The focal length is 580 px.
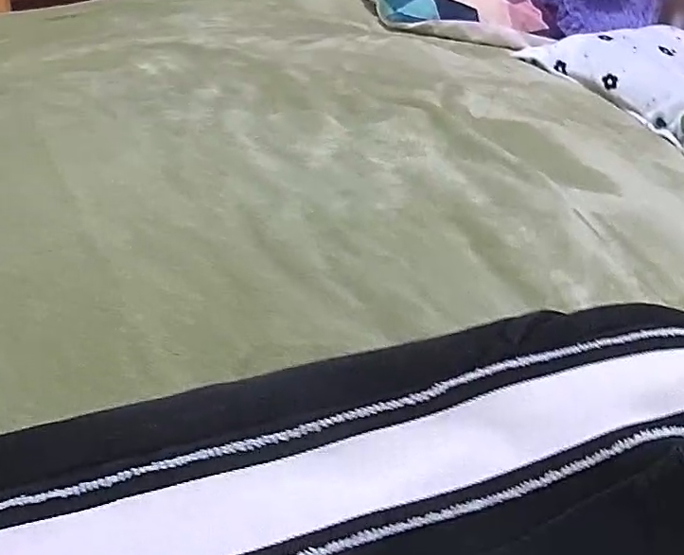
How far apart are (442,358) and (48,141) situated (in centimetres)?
36.6

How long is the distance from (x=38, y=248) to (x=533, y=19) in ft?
2.93

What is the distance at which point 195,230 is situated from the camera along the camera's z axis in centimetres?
32.6

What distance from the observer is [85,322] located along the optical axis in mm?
252

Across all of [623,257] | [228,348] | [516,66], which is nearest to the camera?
[228,348]

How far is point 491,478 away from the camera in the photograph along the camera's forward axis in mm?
178

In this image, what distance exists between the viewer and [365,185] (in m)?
0.39

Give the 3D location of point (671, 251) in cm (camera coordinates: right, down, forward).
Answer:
(25.8, -3.8, 40.7)

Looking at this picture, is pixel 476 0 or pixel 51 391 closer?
pixel 51 391

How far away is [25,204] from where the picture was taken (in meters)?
0.34

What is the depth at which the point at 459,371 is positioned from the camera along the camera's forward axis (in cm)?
20.4

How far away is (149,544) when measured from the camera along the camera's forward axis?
0.15 metres

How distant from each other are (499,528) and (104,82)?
1.765 feet

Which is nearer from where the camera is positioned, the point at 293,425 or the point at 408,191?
the point at 293,425

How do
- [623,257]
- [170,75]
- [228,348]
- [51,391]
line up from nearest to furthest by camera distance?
[51,391] < [228,348] < [623,257] < [170,75]

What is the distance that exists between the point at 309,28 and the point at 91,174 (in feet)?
1.63

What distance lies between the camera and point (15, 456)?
155mm

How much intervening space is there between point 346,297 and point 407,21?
0.68 metres

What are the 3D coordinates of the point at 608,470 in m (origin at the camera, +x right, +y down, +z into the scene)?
(0.096, 0.059, 0.182)

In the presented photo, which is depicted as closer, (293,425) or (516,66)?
(293,425)

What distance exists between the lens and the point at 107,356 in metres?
0.24

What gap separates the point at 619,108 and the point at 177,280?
71.7 centimetres

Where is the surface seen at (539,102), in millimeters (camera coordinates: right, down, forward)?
(241, -216, 653)
